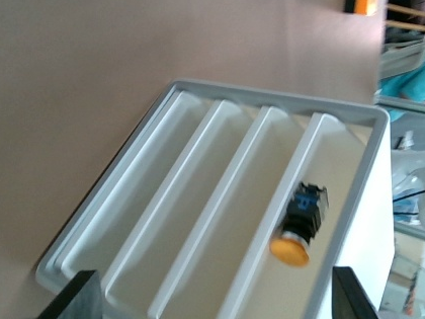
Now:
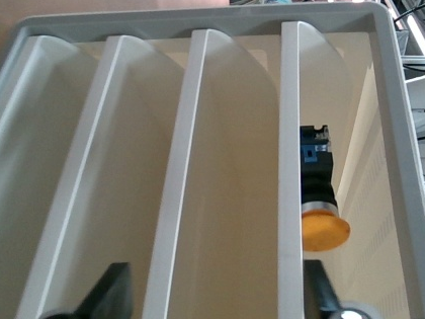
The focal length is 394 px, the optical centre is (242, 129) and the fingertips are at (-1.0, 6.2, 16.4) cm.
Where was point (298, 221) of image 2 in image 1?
[265, 237]
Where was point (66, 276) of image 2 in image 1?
[151, 238]
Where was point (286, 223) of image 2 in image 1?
[259, 236]
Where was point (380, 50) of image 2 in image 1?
[368, 147]
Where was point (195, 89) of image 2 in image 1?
[248, 145]
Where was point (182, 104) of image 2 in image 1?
[238, 152]
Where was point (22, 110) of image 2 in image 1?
[162, 133]
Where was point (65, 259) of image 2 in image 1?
[154, 227]
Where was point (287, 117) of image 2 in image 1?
[287, 177]
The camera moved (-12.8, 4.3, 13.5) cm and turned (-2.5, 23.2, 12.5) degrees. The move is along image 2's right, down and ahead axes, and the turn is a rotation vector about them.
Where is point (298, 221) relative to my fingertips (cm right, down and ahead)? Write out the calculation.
Match in image 1: (265, 237)
Lens distortion: small
With the camera's turn undone = (265, 237) rotated by (2.5, -23.2, -12.5) degrees = (124, 234)
Parallax in x = 124 - 298 = -174 px
Pixels from centre = 124 - 242 = -118 px
Depth = (focal length · move right - pixels from centre · move ahead) / parallax = (394 · (-12.8) - (-118) · 13.5) / (-174) = (-5043.2 - (-1593)) / (-174) = -3450.2 / (-174) = 19.8 cm
Right of the camera = (x - centre x) · depth / focal length = (298 - 242) · 19.8 / 394 = 2.8 cm
Down from the camera = (y - centre y) · depth / focal length = (221 - 129) · 19.8 / 394 = 4.6 cm
From the fingertips = (right, down, depth) - fingertips = (2.8, 4.6, 19.8) - (-1.0, 6.2, 16.4) = (3.8, -1.6, 3.4) cm
If I closed now, would that point be between the fingertips? no
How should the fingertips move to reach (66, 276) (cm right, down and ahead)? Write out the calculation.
Match in image 1: (151, 238)
Lens distortion: small
With the camera's turn undone = (151, 238) rotated by (2.5, -23.2, -12.5) degrees = (-10, 278)
Parallax in x = -10 - 66 = -76 px
Pixels from centre = -10 - 242 = -252 px
Depth = (focal length · move right - pixels from centre · move ahead) / parallax = (394 · (-12.8) - (-252) · 13.5) / (-76) = (-5043.2 - (-3402)) / (-76) = -1641.2 / (-76) = 21.6 cm
Right of the camera ≈ -9.8 cm
Down from the camera ≈ 8.2 cm
From the fingertips = (right, down, depth) - fingertips = (-9.8, 8.2, 21.6) - (-1.0, 6.2, 16.4) = (-8.8, 2.0, 5.2) cm
If I closed now, would that point be between the fingertips? no
